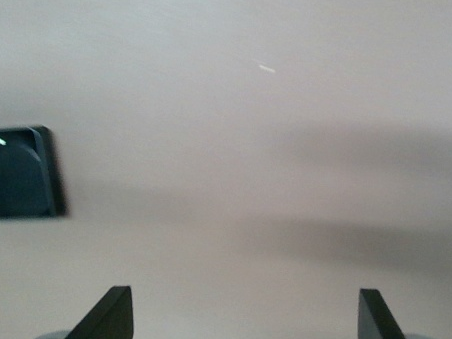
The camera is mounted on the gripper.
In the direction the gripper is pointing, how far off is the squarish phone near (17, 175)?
7.1 inches
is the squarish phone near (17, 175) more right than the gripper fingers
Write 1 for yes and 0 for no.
0
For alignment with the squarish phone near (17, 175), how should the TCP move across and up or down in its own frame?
8.4 inches left, 0.9 inches up
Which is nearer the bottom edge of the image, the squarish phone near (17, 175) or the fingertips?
the fingertips
